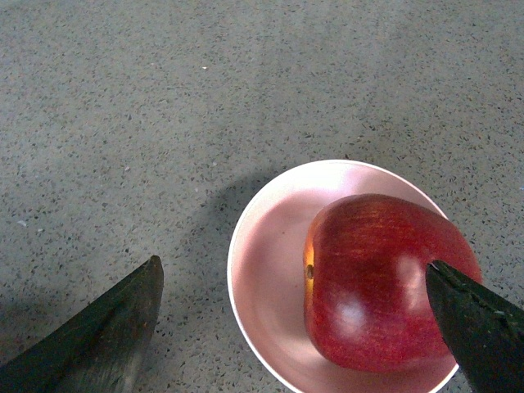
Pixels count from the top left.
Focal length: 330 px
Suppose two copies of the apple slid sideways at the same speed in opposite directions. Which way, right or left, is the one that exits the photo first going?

right

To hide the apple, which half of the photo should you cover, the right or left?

right

